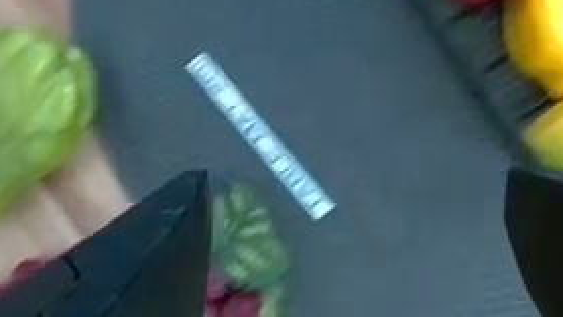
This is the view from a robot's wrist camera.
In three-dimensional space, how far apart are point (98, 57) and point (486, 248)?
A) 15.8 inches B) 8.2 inches C) 4.3 inches
Answer: B)
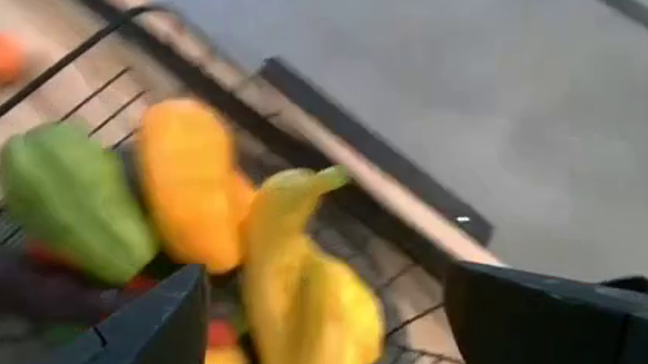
In three-dimensional space, how far apart are point (276, 33) and point (162, 108)?
A) 74.8 inches B) 117.6 inches C) 30.2 inches D) 47.5 inches
Answer: D)
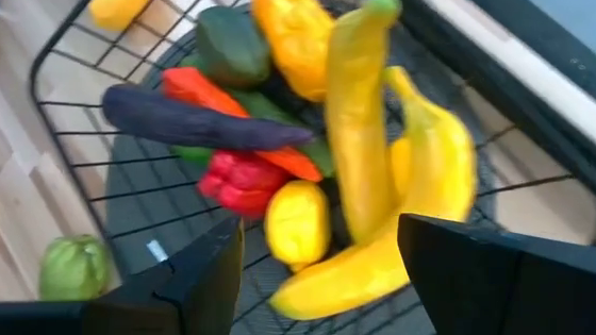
In three-dimensional space, how far apart are point (187, 182) and point (556, 187)?
A) 20.8 inches B) 36.2 inches C) 62.7 inches D) 12.0 inches
Answer: D)
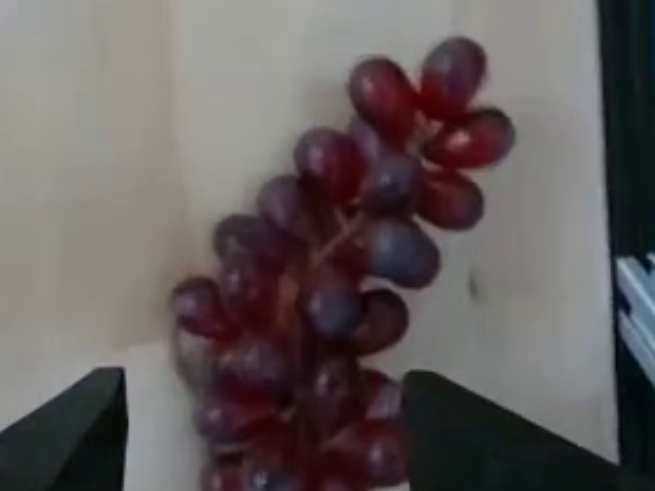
In three-dimensional space, how far apart are point (621, 213) and point (464, 192)?
A) 6.8 inches B) 1.5 inches C) 3.2 inches
Answer: C)
